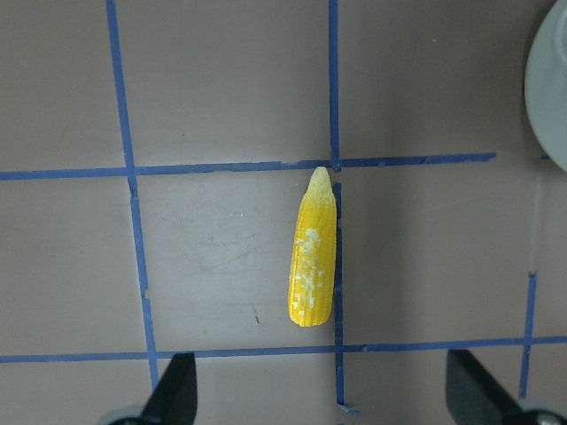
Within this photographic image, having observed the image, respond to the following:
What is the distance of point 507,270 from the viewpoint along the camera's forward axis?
49.2 cm

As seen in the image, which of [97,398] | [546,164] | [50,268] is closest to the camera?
[546,164]

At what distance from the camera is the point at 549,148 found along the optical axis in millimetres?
440

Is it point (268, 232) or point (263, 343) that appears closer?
point (268, 232)

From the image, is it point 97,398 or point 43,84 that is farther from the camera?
point 97,398

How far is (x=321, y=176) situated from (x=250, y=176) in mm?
82

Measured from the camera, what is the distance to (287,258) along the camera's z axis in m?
0.492

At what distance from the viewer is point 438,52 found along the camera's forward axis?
0.439 metres

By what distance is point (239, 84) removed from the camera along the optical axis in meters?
0.449

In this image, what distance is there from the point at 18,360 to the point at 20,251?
14.8 cm

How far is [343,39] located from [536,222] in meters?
0.303

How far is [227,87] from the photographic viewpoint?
1.474 feet

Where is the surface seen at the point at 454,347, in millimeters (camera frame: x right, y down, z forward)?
(204, 169, 514)

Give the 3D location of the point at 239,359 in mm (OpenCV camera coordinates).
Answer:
(-64, 187, 522)

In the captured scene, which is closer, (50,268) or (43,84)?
(43,84)

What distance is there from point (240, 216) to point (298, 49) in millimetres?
195

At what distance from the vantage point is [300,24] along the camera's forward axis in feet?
1.425

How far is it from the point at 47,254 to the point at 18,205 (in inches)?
2.56

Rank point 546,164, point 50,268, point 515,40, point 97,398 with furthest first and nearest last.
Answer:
point 97,398, point 50,268, point 546,164, point 515,40

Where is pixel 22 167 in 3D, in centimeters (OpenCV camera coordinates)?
(-30.5, -5.0, 47.0)

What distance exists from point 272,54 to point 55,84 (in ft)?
0.782

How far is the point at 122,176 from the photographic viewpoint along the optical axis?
1.548 feet

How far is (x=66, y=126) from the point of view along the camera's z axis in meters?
0.459
